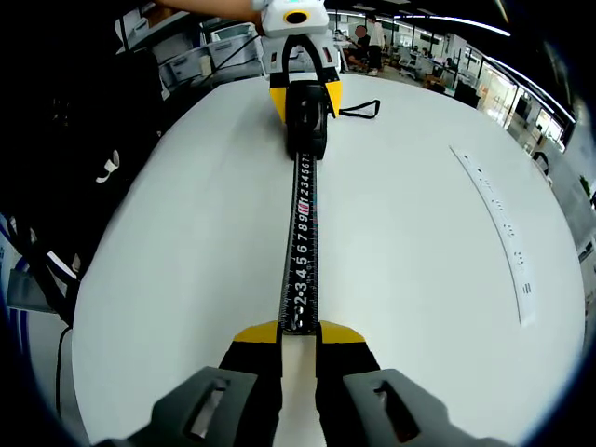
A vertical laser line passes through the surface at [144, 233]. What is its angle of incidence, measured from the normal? about 0 degrees
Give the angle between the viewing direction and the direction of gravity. about 35 degrees
